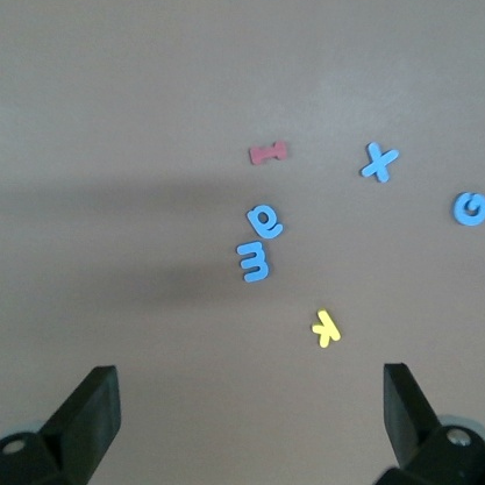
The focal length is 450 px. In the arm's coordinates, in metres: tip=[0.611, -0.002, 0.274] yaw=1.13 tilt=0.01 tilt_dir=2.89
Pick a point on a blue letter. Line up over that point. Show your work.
Blue letter: pixel (268, 229)
Where the gripper would land: (268, 239)
Offset right in the image ≈ 0.000 m
Offset up in the image ≈ 0.009 m
Image right, in the arm's axes = (cos(yaw), sin(yaw)) = (cos(1.13), sin(1.13)) = (0.427, 0.904)
Image up, in the arm's axes = (-sin(yaw), cos(yaw)) = (-0.904, 0.427)
Move = offset right · image right + offset up · image up = 0.000 · (0.427, 0.904) + 0.009 · (-0.904, 0.427) = (-0.008, 0.004) m
Target = tip + move = (0.611, -0.002) + (-0.008, 0.004) = (0.603, 0.002) m
Distance to move = √((-0.008)² + 0.004²) = 0.009 m
Lined up before moving (within 0.02 m)? 0.009 < 0.02, so yes
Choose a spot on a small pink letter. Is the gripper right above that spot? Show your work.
Small pink letter: pixel (277, 150)
Where the gripper would land: (268, 239)
Offset right in the image ≈ 0.010 m
Offset up in the image ≈ 0.084 m
Image right, in the arm's axes = (cos(yaw), sin(yaw)) = (cos(1.13), sin(1.13)) = (0.427, 0.904)
Image up, in the arm's axes = (-sin(yaw), cos(yaw)) = (-0.904, 0.427)
Move = offset right · image right + offset up · image up = 0.010 · (0.427, 0.904) + 0.084 · (-0.904, 0.427) = (-0.072, 0.045) m
Target = tip + move = (0.611, -0.002) + (-0.072, 0.045) = (0.539, 0.043) m
Distance to move = √((-0.072)² + 0.045²) = 0.085 m
Lined up (within 0.02 m)? 0.085 ≥ 0.02, so no
